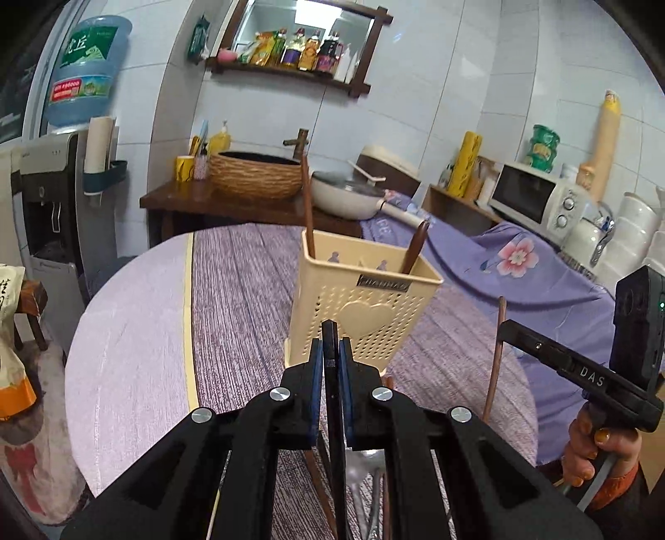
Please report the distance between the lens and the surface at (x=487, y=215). It's about 35.2 in away.
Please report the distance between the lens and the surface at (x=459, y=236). It's about 34.8 in away.
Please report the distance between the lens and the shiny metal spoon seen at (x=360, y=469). It's about 7.8 in away.
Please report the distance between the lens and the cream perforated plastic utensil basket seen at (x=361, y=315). It's about 9.8 in away.
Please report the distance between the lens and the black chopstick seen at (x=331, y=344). It's about 4.5 in away.
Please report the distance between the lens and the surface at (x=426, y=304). It's about 10.1 in away.
